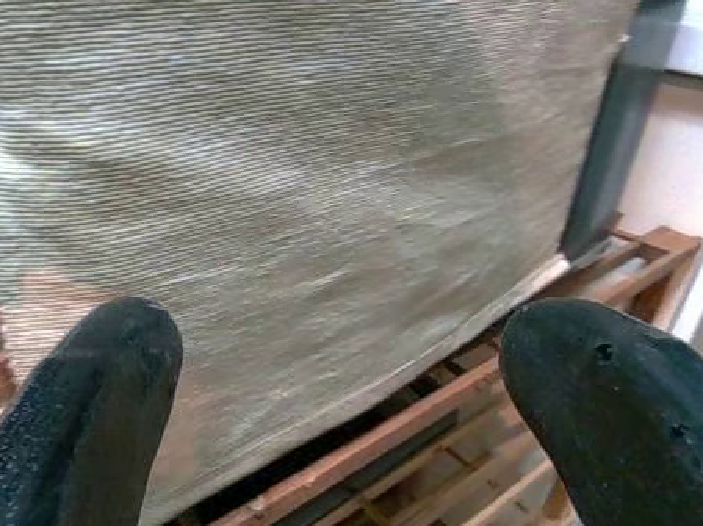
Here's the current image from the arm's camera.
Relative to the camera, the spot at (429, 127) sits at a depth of 25.6 centimetres.
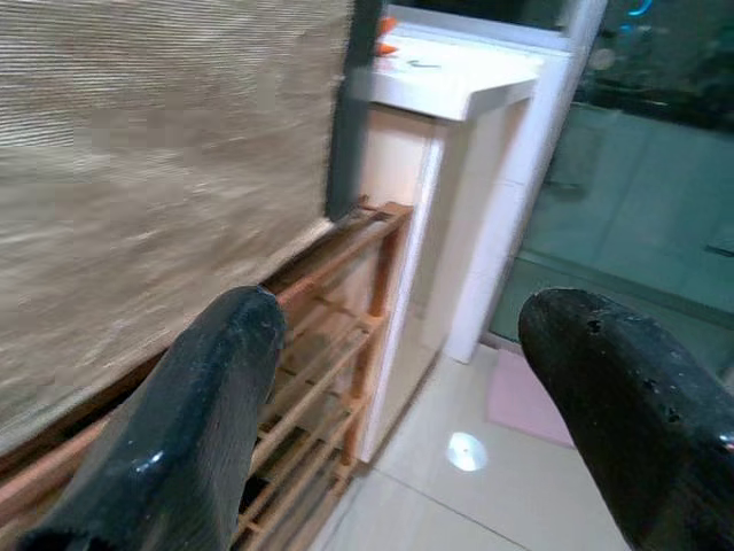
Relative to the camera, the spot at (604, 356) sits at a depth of 7.2 centimetres.
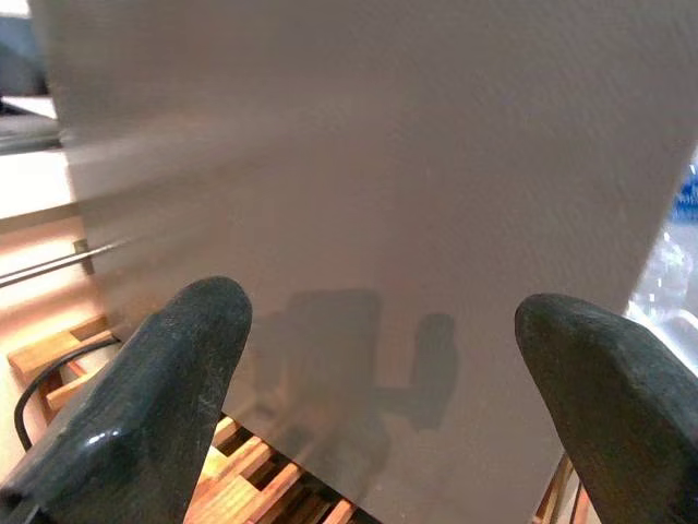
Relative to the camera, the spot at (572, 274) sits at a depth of 14.4 centimetres.
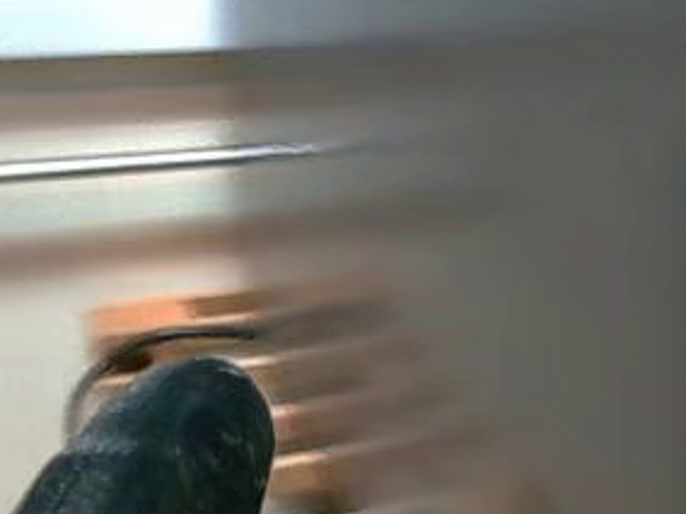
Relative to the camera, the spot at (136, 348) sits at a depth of 52.2 centimetres.
